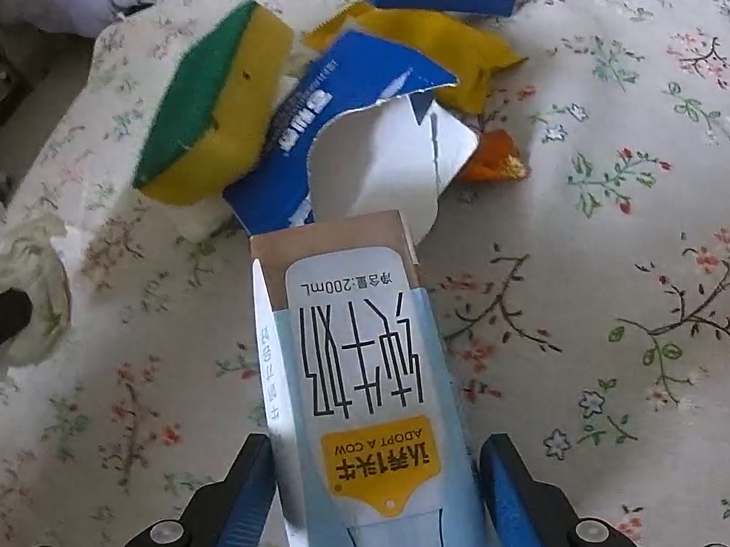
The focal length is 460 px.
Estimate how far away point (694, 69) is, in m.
0.175
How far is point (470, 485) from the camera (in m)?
0.103
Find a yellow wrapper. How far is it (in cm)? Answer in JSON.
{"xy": [443, 44], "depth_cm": 20.0}
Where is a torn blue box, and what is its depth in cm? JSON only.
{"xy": [347, 124], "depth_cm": 14.4}
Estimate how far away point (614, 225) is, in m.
0.157
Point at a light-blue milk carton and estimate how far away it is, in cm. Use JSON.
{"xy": [377, 422], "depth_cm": 10.7}
